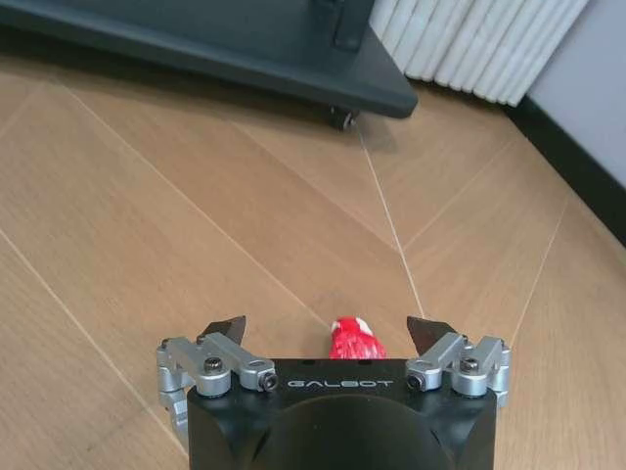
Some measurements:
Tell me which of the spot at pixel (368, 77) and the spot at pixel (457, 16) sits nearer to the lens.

The spot at pixel (368, 77)

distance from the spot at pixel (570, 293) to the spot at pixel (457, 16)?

550 millimeters

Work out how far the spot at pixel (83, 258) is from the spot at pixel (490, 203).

560 millimeters

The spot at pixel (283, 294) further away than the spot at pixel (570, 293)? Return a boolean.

False

